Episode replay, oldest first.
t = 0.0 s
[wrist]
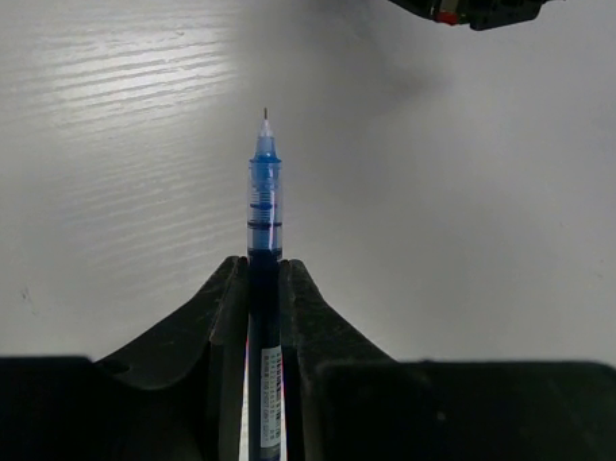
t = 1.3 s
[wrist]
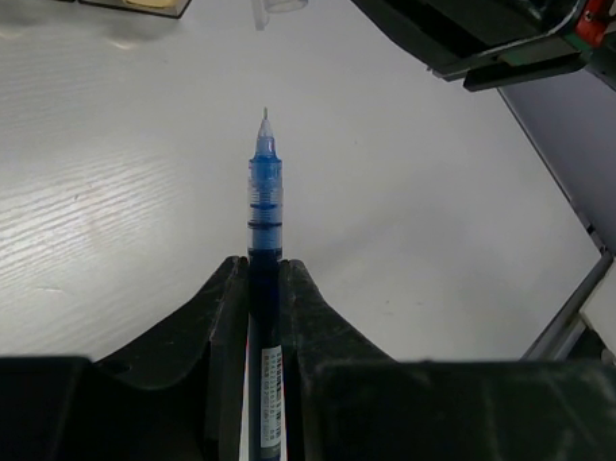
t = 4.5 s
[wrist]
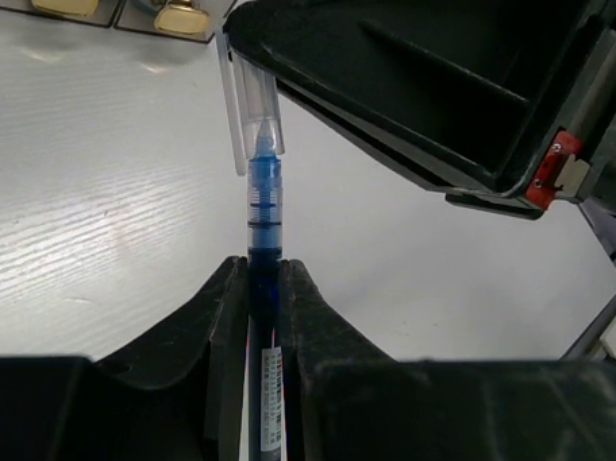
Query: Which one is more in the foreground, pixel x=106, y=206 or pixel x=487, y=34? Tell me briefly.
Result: Closer: pixel x=487, y=34
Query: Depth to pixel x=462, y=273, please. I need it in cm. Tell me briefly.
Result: Roughly 48 centimetres.
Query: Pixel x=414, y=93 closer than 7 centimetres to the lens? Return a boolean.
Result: False
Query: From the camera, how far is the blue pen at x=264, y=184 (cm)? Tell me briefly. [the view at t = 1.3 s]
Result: The camera is 14 centimetres from the blue pen at x=264, y=184.
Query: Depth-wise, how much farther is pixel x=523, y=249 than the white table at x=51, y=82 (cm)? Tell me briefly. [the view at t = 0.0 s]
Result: Pixel x=523, y=249 sits 11 centimetres further back.
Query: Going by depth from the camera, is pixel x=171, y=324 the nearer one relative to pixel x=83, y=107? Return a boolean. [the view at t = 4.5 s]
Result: True
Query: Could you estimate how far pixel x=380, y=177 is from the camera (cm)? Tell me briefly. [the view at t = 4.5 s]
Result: It's roughly 47 centimetres from the lens.
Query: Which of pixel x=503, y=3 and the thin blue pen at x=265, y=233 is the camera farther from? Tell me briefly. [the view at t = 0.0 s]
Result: Pixel x=503, y=3 lies farther out.
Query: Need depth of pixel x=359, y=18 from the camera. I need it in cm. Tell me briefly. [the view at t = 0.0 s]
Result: Depth: 26 centimetres.
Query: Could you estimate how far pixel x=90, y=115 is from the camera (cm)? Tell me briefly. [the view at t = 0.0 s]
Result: Pixel x=90, y=115 sits about 20 centimetres away.
